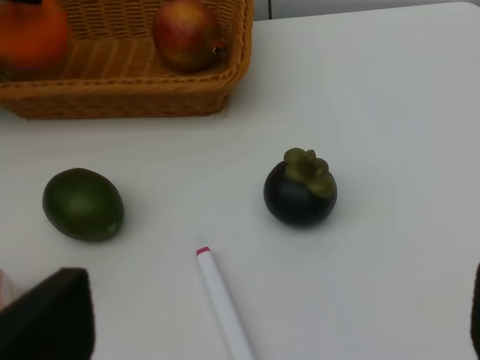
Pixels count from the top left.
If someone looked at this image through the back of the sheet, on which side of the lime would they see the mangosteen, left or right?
left

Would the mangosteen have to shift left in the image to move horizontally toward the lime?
yes

